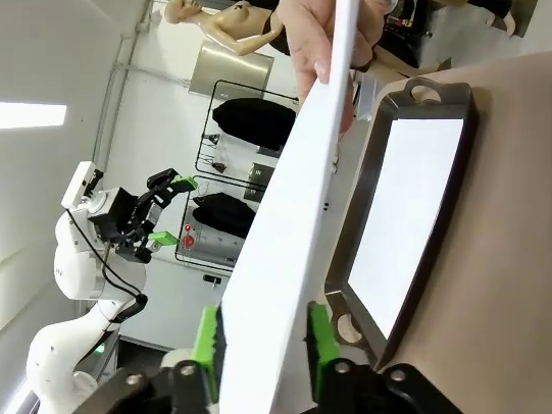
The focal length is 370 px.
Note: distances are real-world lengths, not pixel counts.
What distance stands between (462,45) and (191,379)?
7.580 ft

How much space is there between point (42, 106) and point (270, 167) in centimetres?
247.0

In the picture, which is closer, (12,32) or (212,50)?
(12,32)

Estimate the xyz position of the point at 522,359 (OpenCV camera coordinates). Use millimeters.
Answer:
(203, 123, 235)

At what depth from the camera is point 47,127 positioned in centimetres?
261.1

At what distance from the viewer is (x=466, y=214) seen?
0.37 meters

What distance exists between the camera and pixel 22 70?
2056 millimetres

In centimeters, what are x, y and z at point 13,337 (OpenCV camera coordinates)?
(-230.3, 114.6, 252.4)

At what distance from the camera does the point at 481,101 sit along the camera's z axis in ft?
1.23

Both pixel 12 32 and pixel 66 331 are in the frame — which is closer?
pixel 66 331

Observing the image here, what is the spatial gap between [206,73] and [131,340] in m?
3.55

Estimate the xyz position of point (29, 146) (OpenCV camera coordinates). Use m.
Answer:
(-1.924, -0.485, 2.409)

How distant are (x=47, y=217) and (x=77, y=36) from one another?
1661 mm

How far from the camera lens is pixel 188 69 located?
3909 millimetres

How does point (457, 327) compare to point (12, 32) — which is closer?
point (457, 327)

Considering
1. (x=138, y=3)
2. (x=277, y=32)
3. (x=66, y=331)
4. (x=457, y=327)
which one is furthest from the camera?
(x=138, y=3)

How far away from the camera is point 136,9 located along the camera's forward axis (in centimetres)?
357.6

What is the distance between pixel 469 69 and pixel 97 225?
58.2 centimetres

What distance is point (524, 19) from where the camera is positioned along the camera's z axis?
1266 millimetres

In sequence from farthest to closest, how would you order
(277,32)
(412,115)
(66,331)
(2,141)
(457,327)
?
(2,141) → (277,32) → (66,331) → (412,115) → (457,327)

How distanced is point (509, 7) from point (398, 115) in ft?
4.52

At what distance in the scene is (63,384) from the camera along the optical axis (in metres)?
0.65

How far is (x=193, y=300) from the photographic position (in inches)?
176.81
